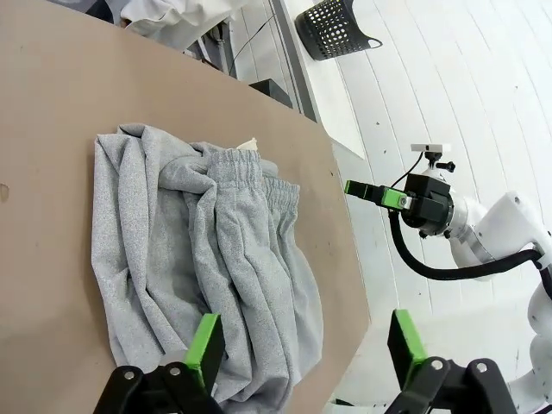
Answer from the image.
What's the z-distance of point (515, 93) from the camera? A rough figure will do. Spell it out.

one hundred twenty-eight centimetres

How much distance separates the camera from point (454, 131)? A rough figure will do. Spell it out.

one hundred forty-seven centimetres

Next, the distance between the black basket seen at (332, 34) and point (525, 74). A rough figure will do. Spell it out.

one hundred thirty centimetres

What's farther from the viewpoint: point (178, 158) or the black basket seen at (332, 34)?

the black basket seen at (332, 34)

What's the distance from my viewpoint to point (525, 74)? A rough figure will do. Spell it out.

one hundred twenty-two centimetres

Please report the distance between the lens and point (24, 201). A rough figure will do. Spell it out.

seventeen centimetres

